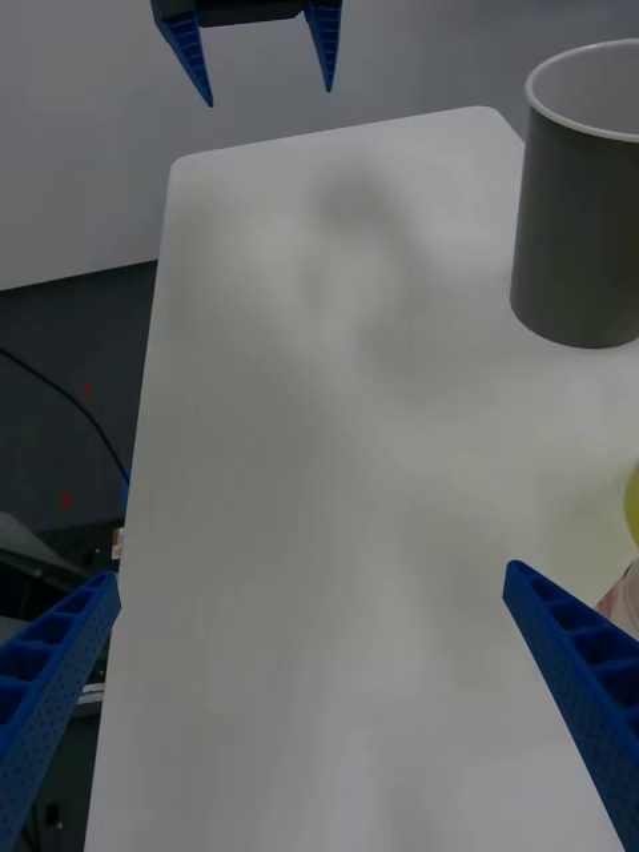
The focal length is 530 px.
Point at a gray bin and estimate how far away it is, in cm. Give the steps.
Location: (579, 226)
Edges: (574, 49), (574, 346)
Size in pixels = 346 - 49 = 297 px
Actual size: about 28.0 cm
Depth = focal length * actual size / size in pixels = 530 * 28.0 / 297 = 50.0 cm
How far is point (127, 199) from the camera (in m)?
1.91
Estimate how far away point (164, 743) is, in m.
0.37
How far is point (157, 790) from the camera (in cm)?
35.1
